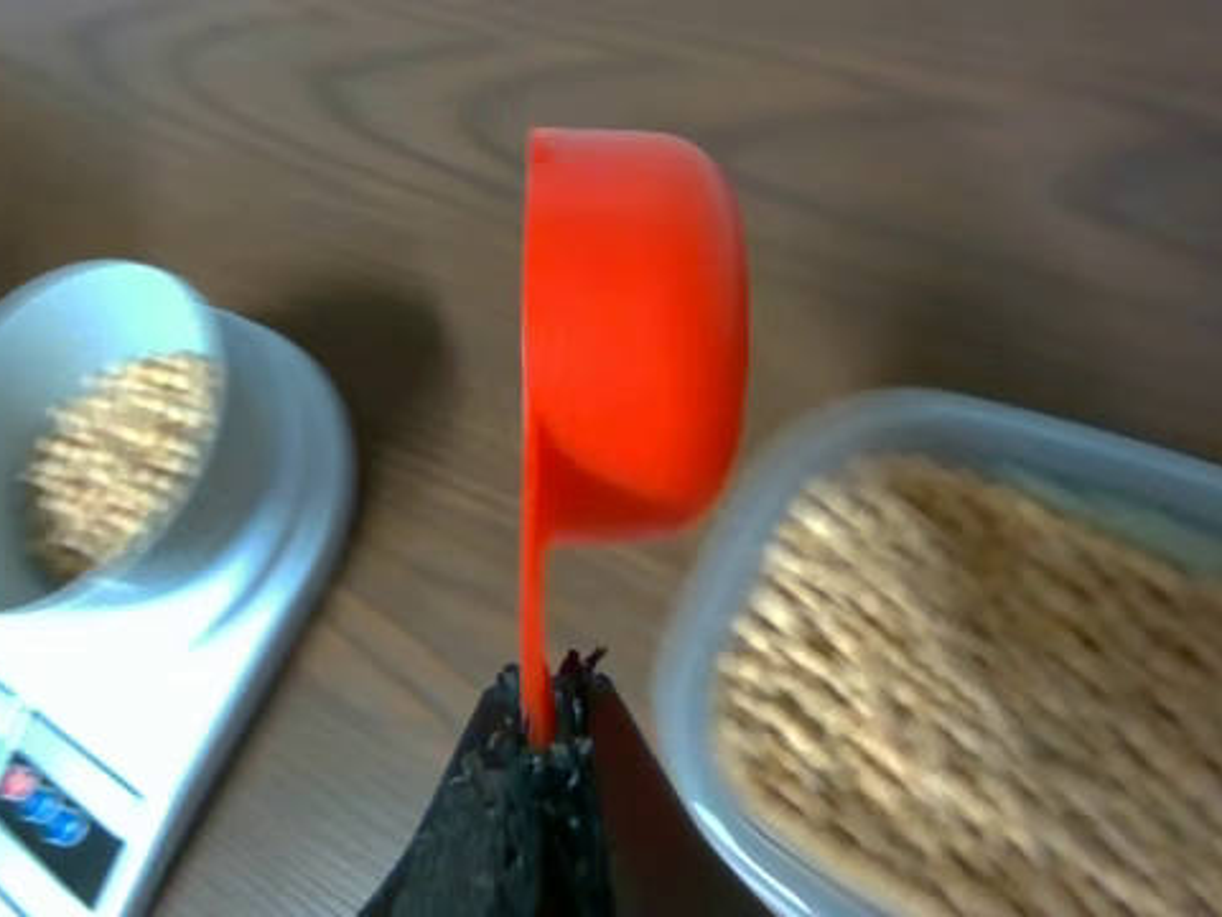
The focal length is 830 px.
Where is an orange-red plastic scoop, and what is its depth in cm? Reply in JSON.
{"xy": [632, 233], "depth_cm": 10.3}
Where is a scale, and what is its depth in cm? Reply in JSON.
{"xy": [52, 722], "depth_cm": 29.0}
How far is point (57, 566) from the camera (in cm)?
28.0
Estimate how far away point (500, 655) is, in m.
0.274
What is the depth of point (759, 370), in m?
0.286
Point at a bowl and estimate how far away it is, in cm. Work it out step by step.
Position in the image: (103, 314)
Edge pixels: (2, 612), (113, 260)
Size in the image = √((113 - 2)² + (612 - 260)²) = 369 px
Real size ≈ 11.9 cm
Distance from the camera = focal length · real size / size in the image = 830 · 11.9 / 369 = 26.8 cm
